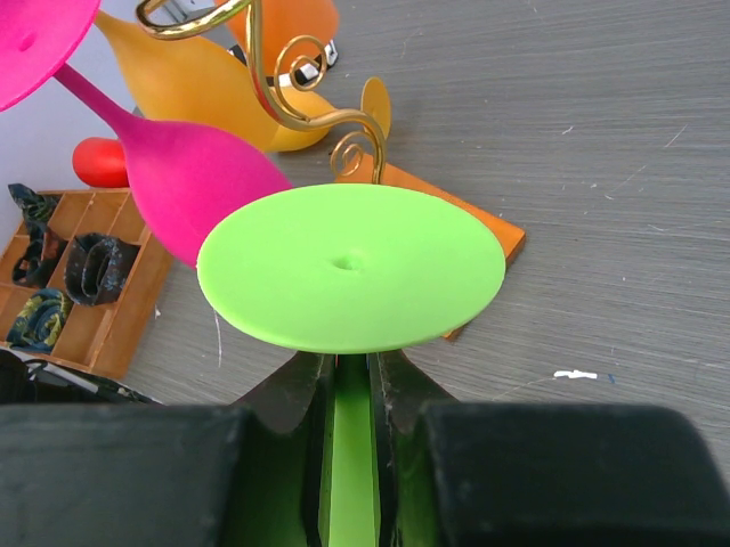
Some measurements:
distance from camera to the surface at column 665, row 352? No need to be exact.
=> 34 centimetres
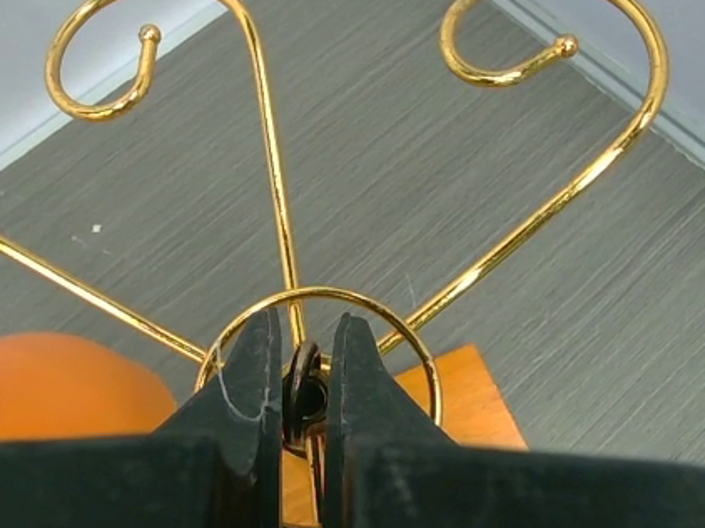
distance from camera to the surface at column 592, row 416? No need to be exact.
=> 45 centimetres
